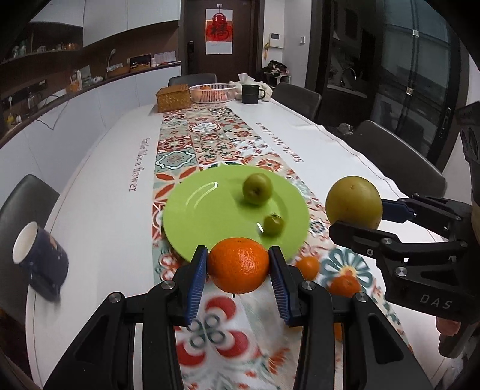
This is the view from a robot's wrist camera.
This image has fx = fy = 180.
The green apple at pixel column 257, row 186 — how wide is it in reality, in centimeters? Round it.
Around 5 centimeters, I'd say.

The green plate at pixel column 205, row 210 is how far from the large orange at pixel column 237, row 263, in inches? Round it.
The distance is about 8 inches.

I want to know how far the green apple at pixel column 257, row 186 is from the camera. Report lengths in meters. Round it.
Depth: 0.27 meters.

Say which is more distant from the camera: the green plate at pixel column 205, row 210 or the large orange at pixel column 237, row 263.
The green plate, I'd say.

